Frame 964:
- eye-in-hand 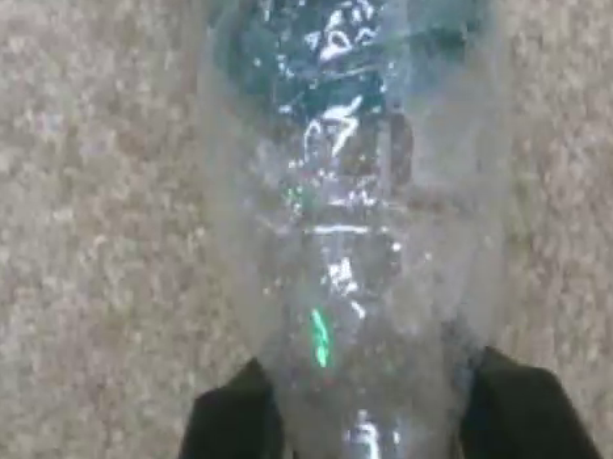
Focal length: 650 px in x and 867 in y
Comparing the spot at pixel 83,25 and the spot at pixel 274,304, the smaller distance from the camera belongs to the spot at pixel 274,304.
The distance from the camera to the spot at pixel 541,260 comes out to 6 in.
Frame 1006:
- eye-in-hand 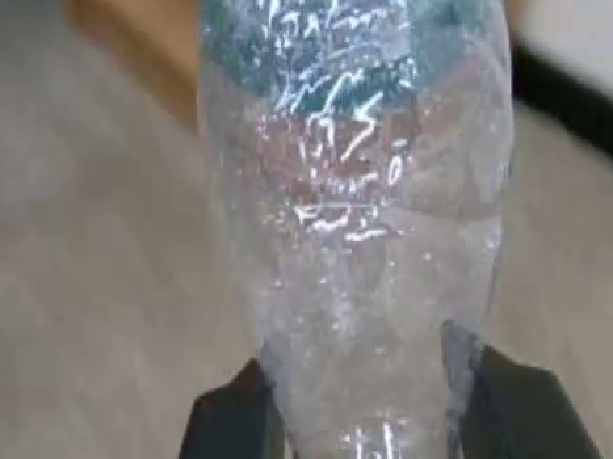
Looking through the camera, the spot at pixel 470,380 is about 4 in away.
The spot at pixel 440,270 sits 4 in from the camera.
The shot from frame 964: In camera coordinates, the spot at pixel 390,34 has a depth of 4 in.
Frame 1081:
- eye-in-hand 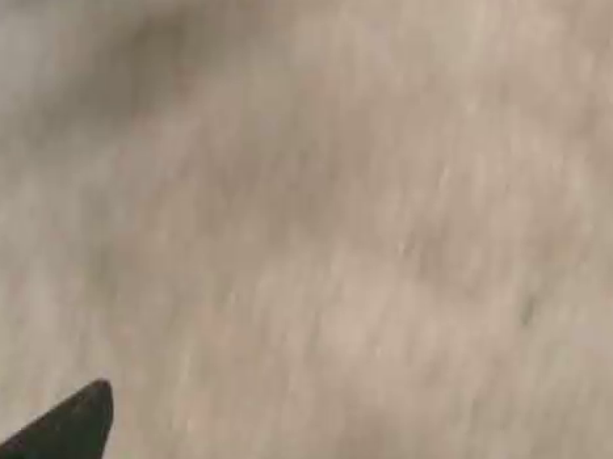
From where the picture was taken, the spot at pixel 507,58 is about 18 in away.
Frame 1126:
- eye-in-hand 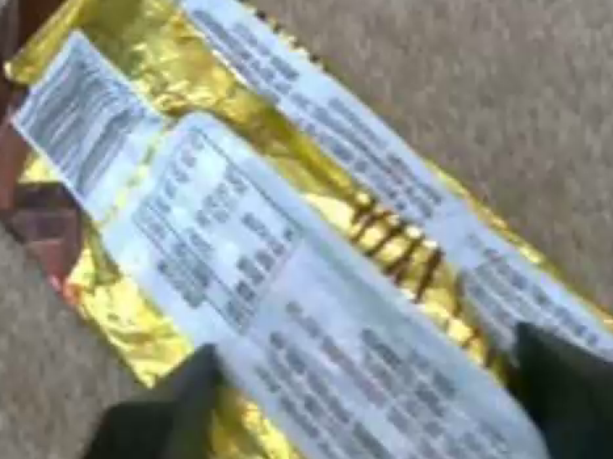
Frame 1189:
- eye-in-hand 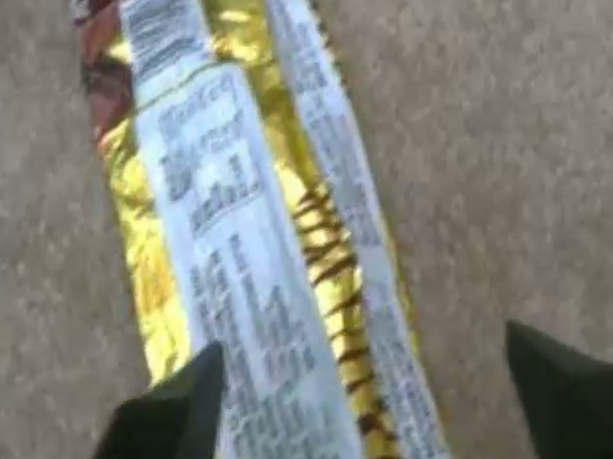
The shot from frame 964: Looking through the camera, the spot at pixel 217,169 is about 5 in away.
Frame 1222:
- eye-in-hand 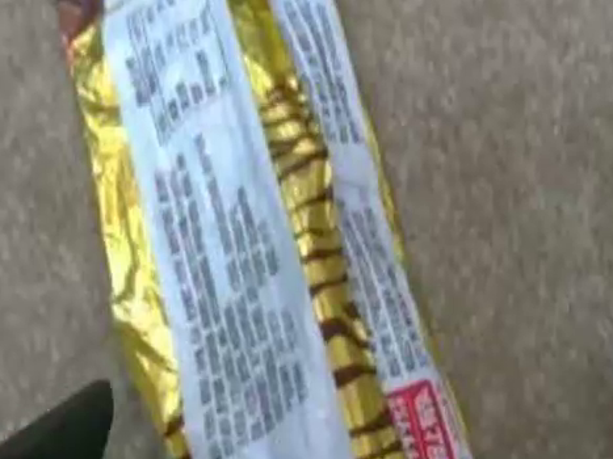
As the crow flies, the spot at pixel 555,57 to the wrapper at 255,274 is 4 in.
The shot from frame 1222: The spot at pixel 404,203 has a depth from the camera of 6 in.
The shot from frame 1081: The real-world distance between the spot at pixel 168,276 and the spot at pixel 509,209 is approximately 8 in.
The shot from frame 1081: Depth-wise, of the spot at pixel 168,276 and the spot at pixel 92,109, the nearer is the spot at pixel 168,276.
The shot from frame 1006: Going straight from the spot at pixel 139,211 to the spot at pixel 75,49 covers 10 in.
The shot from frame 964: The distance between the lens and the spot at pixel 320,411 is 4 in.
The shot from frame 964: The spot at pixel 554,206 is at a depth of 6 in.
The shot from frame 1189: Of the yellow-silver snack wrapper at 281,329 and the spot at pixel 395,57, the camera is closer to the yellow-silver snack wrapper at 281,329.
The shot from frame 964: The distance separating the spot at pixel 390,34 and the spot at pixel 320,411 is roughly 2 in.
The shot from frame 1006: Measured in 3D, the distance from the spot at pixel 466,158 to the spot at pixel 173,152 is 20 in.
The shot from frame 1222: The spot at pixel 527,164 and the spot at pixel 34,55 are 5 in apart.
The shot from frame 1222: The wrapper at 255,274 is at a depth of 6 in.
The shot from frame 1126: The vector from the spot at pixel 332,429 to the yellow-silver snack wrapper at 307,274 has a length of 1 in.
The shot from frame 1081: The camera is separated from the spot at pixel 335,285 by 14 in.
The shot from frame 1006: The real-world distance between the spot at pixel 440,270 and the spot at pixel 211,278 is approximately 16 in.
